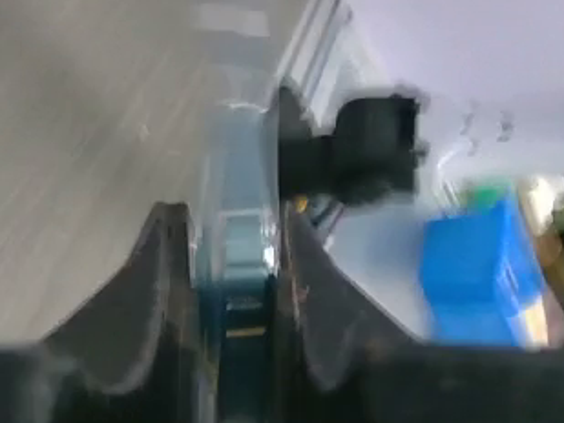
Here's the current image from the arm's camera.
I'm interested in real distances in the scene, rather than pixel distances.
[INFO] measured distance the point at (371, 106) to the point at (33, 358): 54.5 cm
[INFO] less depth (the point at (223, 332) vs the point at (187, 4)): the point at (223, 332)
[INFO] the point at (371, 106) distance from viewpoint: 57.0 cm
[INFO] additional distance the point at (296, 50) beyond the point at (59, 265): 31.2 cm
